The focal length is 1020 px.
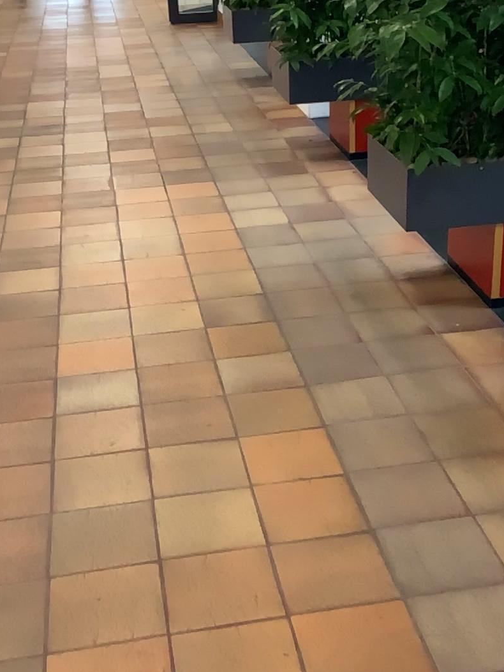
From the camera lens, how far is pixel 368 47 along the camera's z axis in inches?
130

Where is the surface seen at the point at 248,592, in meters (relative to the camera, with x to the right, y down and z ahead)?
(-0.01, 0.56, 2.26)

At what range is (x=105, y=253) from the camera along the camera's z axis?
418 cm

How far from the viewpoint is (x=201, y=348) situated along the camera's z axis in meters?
3.36

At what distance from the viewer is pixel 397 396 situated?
3.02m

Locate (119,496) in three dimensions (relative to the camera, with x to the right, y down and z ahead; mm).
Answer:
(-334, 406, 2612)

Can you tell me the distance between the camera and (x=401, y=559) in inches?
91.7

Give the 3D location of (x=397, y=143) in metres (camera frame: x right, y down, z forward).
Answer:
(0.46, -0.61, 3.20)

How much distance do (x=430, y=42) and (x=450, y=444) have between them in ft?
3.97

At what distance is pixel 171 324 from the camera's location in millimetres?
3532

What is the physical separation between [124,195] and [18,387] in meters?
1.85

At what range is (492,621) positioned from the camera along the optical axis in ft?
6.99

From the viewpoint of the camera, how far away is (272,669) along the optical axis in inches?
80.7

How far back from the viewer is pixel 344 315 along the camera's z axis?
11.7ft
